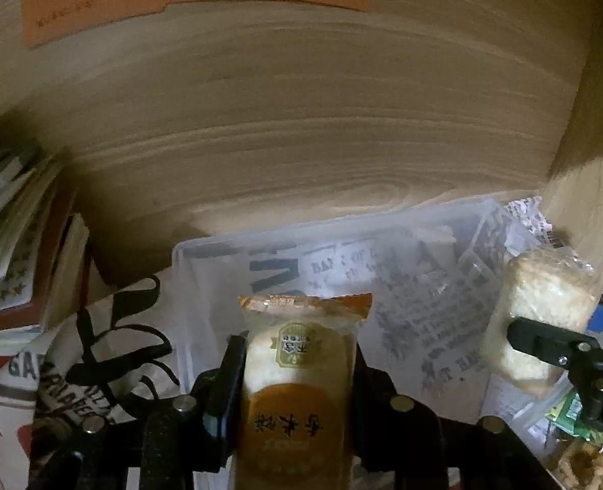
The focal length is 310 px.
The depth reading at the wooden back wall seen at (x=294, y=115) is 19 cm.
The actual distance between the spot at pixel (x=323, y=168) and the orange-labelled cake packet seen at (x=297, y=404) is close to 18 cm.
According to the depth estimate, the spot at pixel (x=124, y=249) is 21 cm from the camera.
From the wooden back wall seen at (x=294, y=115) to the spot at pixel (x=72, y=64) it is 14 cm.
